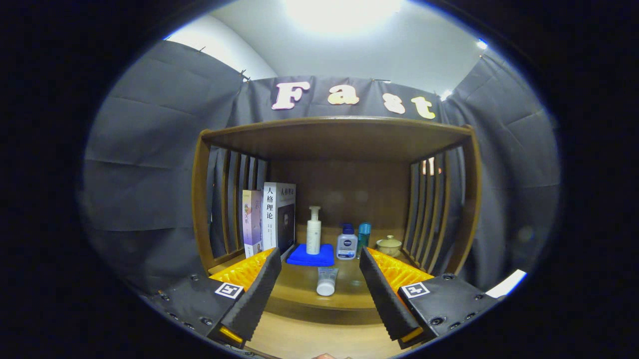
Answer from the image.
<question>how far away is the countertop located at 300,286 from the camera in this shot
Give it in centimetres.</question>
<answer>30.2 cm</answer>
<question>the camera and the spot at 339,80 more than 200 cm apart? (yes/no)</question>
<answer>no</answer>
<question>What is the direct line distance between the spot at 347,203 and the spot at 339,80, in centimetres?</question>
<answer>134.0 cm</answer>
